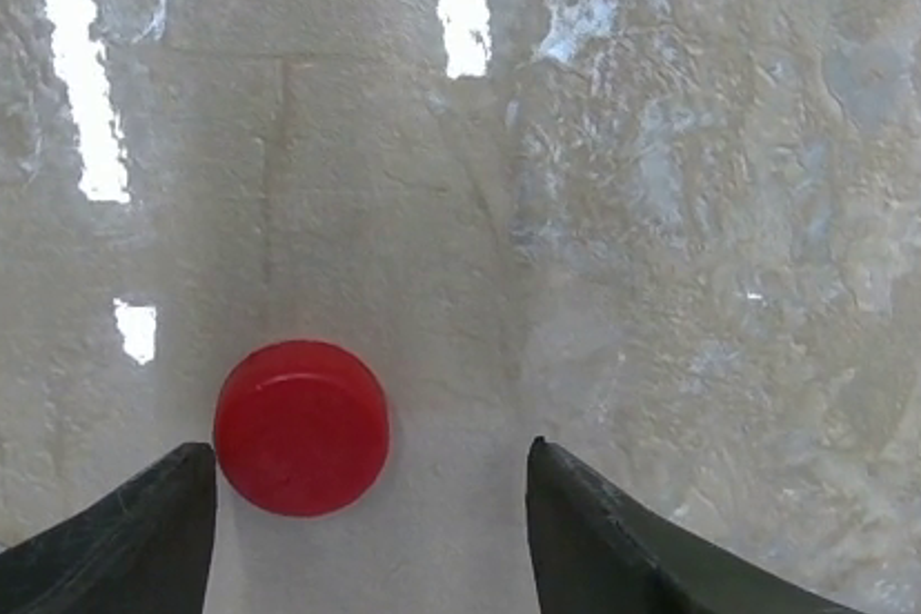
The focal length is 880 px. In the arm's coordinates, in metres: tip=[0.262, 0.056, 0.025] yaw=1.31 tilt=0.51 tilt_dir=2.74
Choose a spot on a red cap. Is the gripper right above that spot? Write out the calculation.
Red cap: at (301, 428)
Going straight down, the gripper lands at: (364, 439)
Error right in the image ≈ -0.011 m
Error up in the image ≈ 0.002 m
Image right, in the arm's axes = (cos(yaw), sin(yaw)) = (cos(1.31), sin(1.31)) = (0.258, 0.966)
Image up, in the arm's axes = (-sin(yaw), cos(yaw)) = (-0.966, 0.258)
Move = error right × image right + error up × image up = -0.011 × (0.258, 0.966) + 0.002 × (-0.966, 0.258) = (-0.005, -0.010) m
New position = tip + move = (0.262, 0.056) + (-0.005, -0.010) = (0.257, 0.046) m
Length of the move = √((-0.005)² + (-0.010)²) = 0.011 m
Lined up (within 0.02 m)? 0.011 < 0.02, so yes
